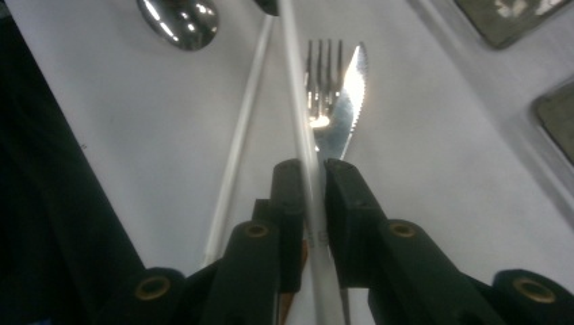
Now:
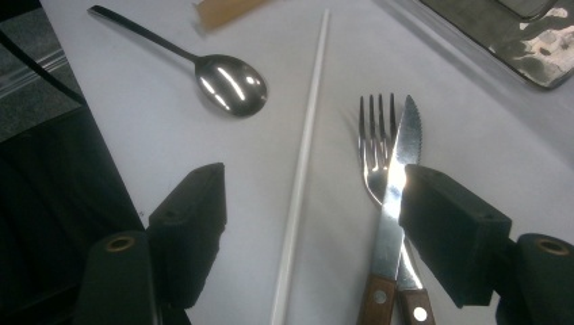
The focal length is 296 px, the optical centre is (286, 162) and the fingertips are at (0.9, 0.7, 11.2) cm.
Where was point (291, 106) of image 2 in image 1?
[242, 42]
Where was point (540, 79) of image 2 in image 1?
[494, 36]
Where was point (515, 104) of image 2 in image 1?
[464, 61]
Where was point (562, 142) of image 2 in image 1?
[496, 104]
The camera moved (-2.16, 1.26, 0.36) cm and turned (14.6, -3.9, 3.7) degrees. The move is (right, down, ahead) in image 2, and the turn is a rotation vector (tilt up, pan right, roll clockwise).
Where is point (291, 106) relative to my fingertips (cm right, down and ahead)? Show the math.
In image 1: (242, 42)
Lens distortion: small
Corrected for the turn = (242, 42) rotated by (-14.6, 3.9, -3.7) degrees = (260, 126)
Parallax in x = 260 - 291 = -31 px
Pixels from centre = 260 - 286 = -26 px
Depth = (focal length × move right - pixels from centre × move ahead) / parallax = (296 × (-2.16) - (-26) × 0.36) / (-31) = (-639.36 - (-9.36)) / (-31) = -630 / (-31) = 20.3 cm
Right of the camera = (x - centre x) × depth / focal length = (291 - 286) × 20.3 / 296 = 0.3 cm
Down from the camera = (y - centre y) × depth / focal length = (106 - 162) × 20.3 / 296 = -3.8 cm
Offset = (right, down, depth) - fingertips = (0.3, -3.8, 20.3) - (0.9, 0.7, 11.2) = (-0.6, -4.5, 9.1) cm
Would the fingertips close on that exact spot? no
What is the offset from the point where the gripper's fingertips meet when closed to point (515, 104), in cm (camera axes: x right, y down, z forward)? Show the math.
In image 1: (464, 61)
Lens distortion: small
Corrected for the turn = (464, 61) rotated by (-14.6, 3.9, -3.7) degrees = (477, 126)
Parallax in x = 477 - 515 = -38 px
Pixels from centre = 477 - 286 = 191 px
Depth = (focal length × move right - pixels from centre × move ahead) / parallax = (296 × (-2.16) - 191 × 0.36) / (-38) = (-639.36 - 68.76) / (-38) = -708.12 / (-38) = 18.6 cm
Right of the camera ≈ 14.6 cm
Down from the camera ≈ -3.7 cm
Offset = (right, down, depth) - fingertips = (14.6, -3.7, 18.6) - (0.9, 0.7, 11.2) = (13.7, -4.4, 7.4) cm
Would the fingertips close on that exact spot? no
